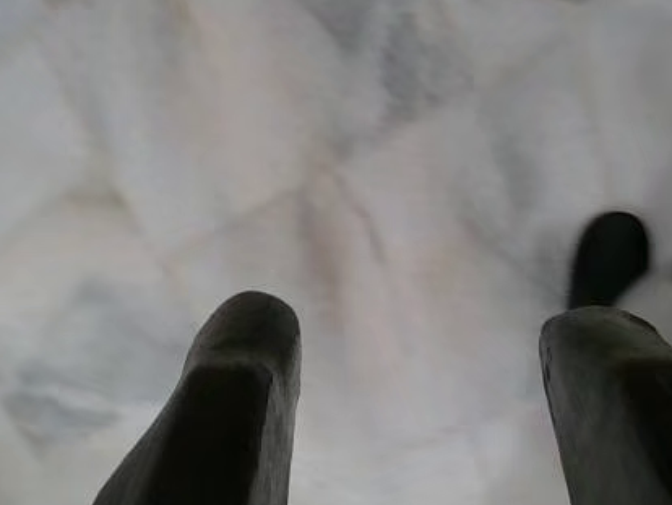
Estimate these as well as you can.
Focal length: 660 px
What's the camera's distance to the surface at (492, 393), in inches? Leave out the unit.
25.0
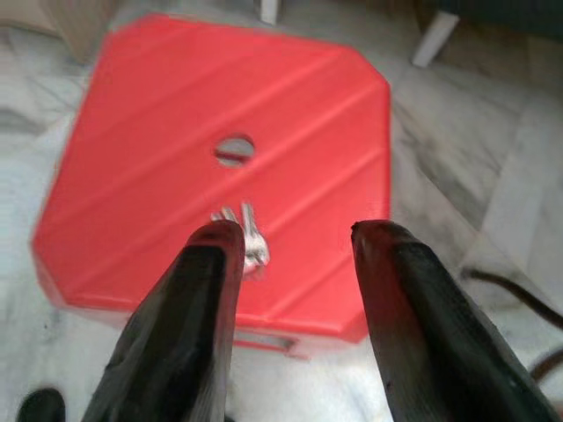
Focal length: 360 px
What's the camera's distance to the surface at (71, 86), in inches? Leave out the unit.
31.7
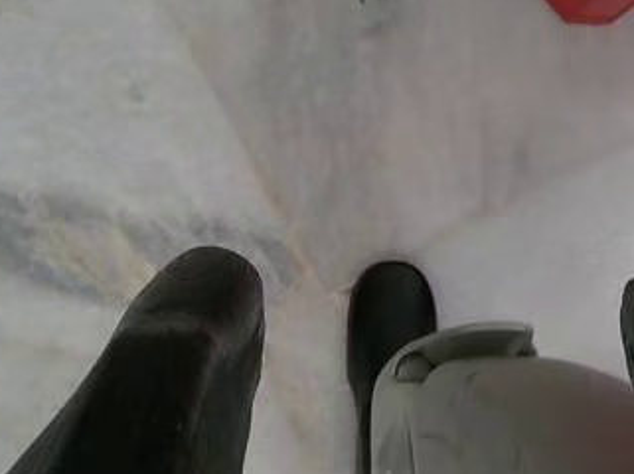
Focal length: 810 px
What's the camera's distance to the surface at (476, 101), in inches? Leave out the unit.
25.4
